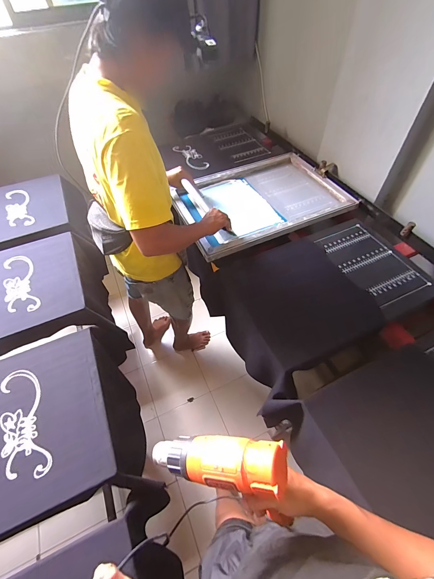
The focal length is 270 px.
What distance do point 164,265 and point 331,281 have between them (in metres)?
0.611

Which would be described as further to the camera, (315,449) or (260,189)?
(260,189)

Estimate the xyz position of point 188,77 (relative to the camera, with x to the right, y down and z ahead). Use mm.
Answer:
(-164, -1236, 1592)

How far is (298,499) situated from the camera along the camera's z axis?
39.6 centimetres

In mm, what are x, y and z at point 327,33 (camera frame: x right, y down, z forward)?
(450, -1047, 1112)

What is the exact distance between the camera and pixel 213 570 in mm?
566

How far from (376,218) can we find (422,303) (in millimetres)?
391

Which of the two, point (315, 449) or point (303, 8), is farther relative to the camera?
point (303, 8)

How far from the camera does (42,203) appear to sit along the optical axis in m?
1.266

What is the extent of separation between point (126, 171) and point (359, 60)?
981 millimetres

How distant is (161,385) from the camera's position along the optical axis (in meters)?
1.667

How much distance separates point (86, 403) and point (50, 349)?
8.19 inches

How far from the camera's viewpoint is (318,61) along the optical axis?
1.202m

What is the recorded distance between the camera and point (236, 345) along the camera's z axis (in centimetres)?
107.7

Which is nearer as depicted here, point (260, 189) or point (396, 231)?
point (396, 231)

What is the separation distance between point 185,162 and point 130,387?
1141mm

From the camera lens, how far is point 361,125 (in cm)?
106.1

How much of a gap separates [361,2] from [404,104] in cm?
37.6

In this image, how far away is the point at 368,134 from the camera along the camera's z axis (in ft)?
3.439

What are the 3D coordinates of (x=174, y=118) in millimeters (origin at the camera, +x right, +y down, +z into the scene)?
(-268, -1095, 1739)

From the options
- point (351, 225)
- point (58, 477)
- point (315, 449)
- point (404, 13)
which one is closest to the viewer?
point (58, 477)

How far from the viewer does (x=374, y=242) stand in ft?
3.360

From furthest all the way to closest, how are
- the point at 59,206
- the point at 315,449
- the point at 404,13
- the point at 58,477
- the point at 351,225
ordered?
1. the point at 59,206
2. the point at 351,225
3. the point at 404,13
4. the point at 315,449
5. the point at 58,477
